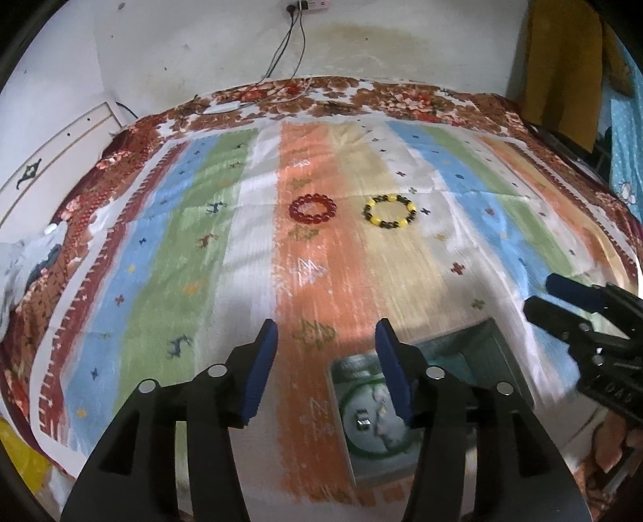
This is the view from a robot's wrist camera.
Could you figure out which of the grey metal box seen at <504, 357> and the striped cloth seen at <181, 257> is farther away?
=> the striped cloth
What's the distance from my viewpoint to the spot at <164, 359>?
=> 20.1cm
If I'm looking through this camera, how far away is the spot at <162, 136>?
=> 65.0cm
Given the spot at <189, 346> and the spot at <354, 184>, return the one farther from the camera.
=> the spot at <354, 184>
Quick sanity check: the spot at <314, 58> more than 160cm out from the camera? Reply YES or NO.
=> NO
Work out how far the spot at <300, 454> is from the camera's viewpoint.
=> 15.5cm
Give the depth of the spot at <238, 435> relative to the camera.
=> 16.2cm
